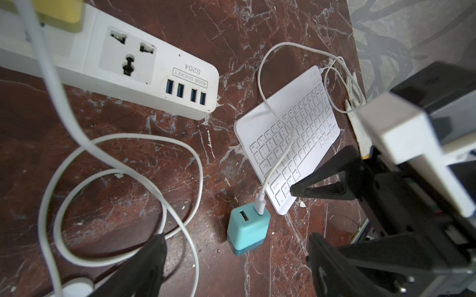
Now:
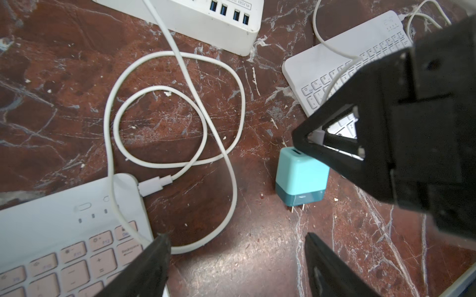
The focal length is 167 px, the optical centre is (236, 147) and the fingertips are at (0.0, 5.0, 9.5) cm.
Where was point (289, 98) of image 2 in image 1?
[240, 155]
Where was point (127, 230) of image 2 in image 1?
out of view
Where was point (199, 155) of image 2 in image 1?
[162, 230]
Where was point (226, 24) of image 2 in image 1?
[183, 106]
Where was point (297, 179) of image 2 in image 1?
[242, 239]
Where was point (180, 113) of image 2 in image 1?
[136, 194]
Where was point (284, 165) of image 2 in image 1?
[234, 229]
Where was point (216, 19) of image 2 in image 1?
[172, 102]
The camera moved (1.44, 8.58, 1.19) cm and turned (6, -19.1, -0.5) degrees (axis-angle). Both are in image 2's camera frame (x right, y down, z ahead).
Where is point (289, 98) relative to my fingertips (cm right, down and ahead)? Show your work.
Match in image 1: (240, 155)
Lens distortion: small
With the camera's turn undone = (240, 155) rotated by (-6, 19.1, 0.5) degrees = (299, 174)
Disparity in y = 174 - 98 = 76 px
Pixels from centre = 174 - 147 = 27 px
Depth = (focal length * move down - pixels from centre * move ahead) / disparity = (167 * 8.58 - 27 * 1.19) / 76 = (1432.86 - 32.13) / 76 = 1400.73 / 76 = 18.4 cm
Right of the camera ≈ 5.8 cm
Down from the camera ≈ -5.1 cm
Offset = (right, down, depth) - fingertips = (5.8, -5.1, 18.4) - (0.0, 5.0, 9.5) = (5.8, -10.1, 8.9) cm
Is that point where the fingertips would close? no
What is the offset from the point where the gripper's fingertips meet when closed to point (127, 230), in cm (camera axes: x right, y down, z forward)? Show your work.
Match in image 1: out of view, so can't triangulate
Depth by eye ≈ 12.5 cm
Right of the camera ≈ -8.2 cm
Down from the camera ≈ 5.8 cm
Offset = (right, down, depth) - fingertips = (-8.2, 5.8, 12.5) - (0.0, 5.0, 9.5) = (-8.2, 0.8, 3.0) cm
Is that point where the fingertips would close? no
